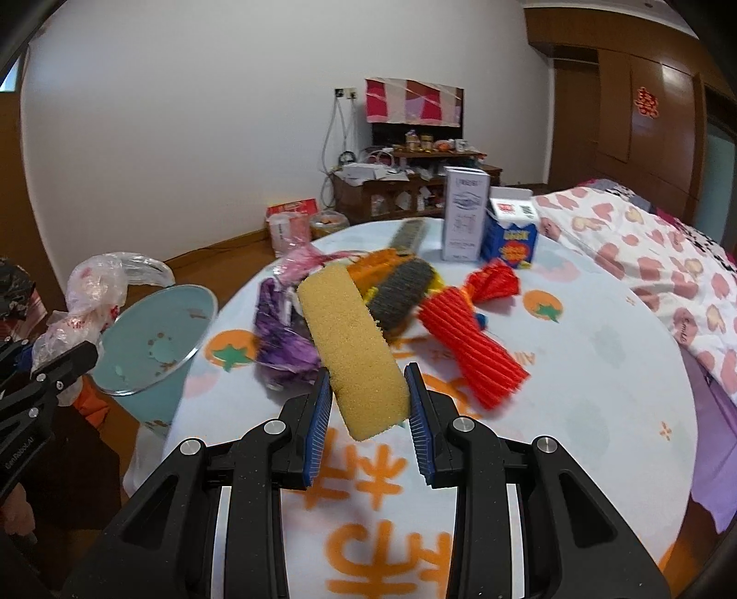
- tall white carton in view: True
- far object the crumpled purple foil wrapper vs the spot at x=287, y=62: spot at x=287, y=62
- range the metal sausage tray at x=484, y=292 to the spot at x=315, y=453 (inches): Can't see any metal sausage tray
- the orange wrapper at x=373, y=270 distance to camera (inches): 12.0
